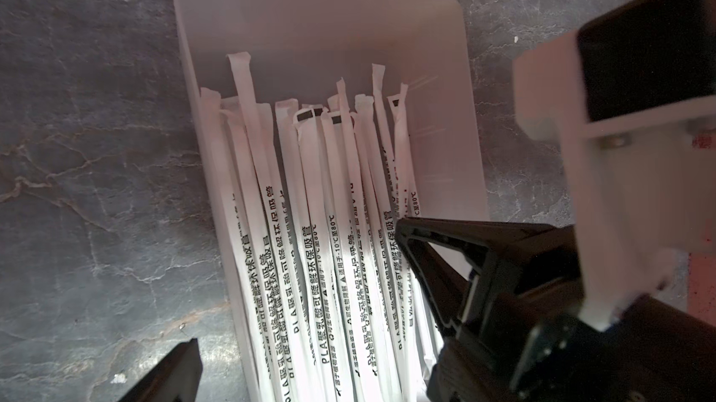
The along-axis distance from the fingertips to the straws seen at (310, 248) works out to 0.10 m.
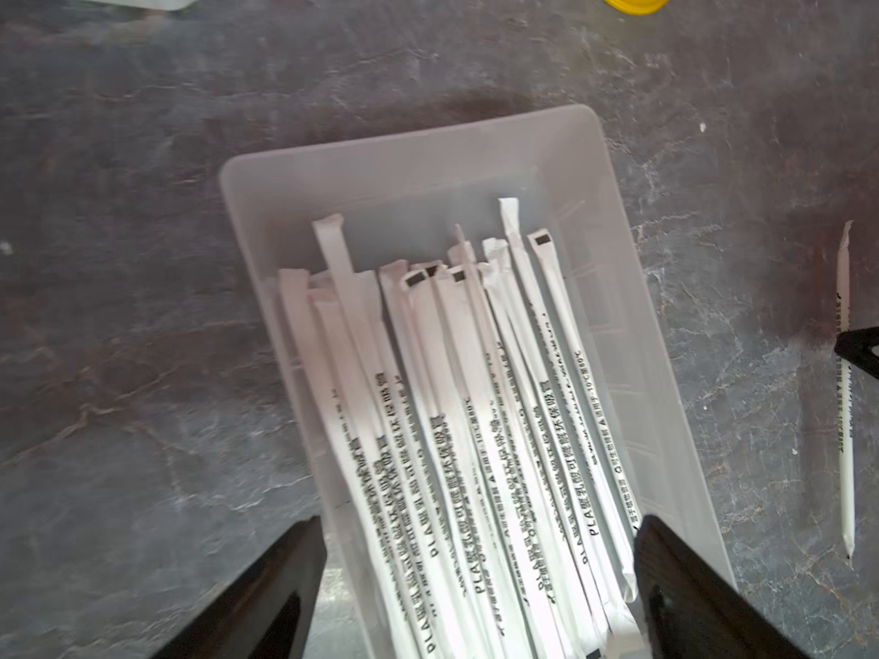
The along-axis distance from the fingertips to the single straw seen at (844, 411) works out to 0.18 m.
